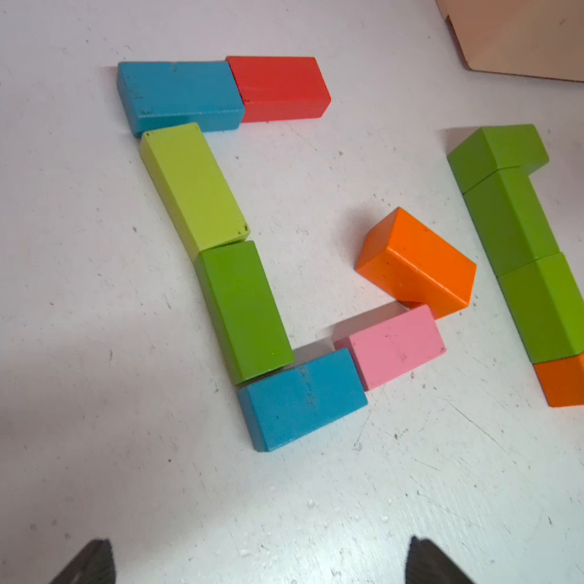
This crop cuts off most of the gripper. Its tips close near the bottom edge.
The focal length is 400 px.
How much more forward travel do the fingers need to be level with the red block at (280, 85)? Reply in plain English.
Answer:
Looks like 201 mm.
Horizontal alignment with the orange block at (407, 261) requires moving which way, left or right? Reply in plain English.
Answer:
It's right for the orange block at (407, 261).
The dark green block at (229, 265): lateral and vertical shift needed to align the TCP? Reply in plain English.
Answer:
Adjust 13 mm left and 31 mm up.
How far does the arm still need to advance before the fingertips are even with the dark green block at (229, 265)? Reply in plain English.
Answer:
121 mm in the pointing direction.
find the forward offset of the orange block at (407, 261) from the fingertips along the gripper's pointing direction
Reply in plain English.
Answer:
About 145 mm along the axis.
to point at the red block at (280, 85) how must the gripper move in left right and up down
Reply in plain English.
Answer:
Translate 14 mm right and 106 mm up.
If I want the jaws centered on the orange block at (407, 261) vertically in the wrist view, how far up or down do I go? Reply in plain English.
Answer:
Looks like 26 mm up.
